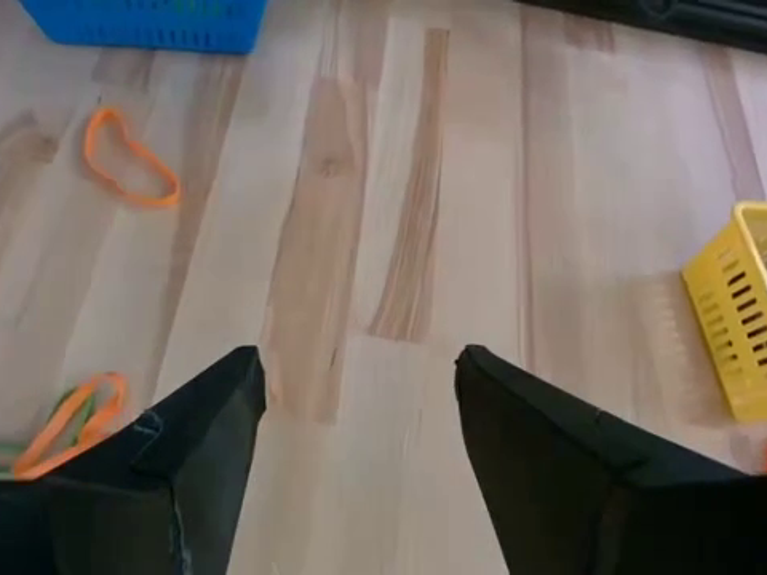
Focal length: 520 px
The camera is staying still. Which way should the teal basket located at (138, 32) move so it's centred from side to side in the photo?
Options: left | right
right
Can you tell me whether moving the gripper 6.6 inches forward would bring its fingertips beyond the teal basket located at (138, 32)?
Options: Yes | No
No
